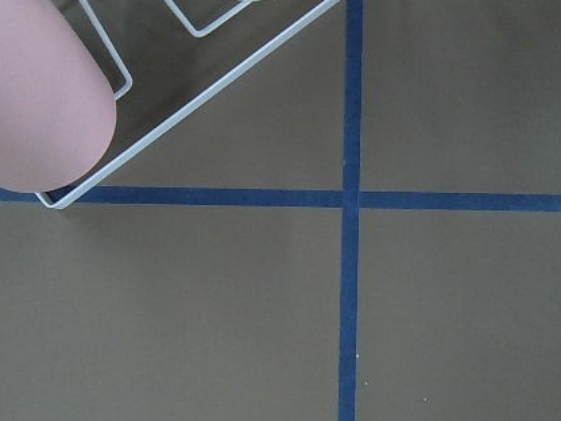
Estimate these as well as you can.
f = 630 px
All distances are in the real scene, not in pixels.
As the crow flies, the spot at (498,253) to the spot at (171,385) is 204 millimeters.
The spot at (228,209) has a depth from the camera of 365 millimeters.
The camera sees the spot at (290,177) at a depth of 366 millimeters.
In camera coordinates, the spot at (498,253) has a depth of 362 millimeters.
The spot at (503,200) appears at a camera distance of 364 millimeters.
